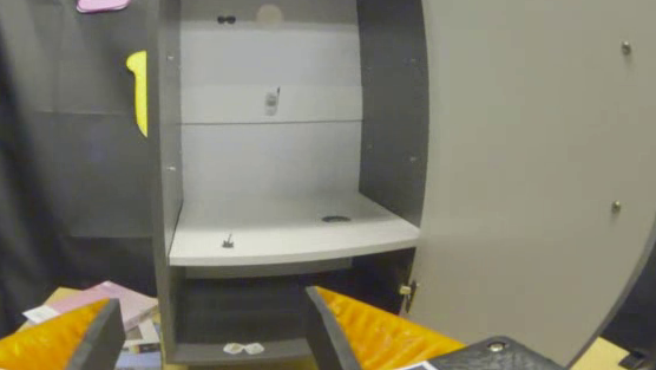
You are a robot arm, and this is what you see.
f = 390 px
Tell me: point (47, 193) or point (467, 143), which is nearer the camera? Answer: point (467, 143)
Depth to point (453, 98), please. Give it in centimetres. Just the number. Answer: 42.1
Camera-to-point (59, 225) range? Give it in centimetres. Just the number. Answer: 93.4
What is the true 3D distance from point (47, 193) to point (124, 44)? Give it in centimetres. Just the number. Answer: 57.6
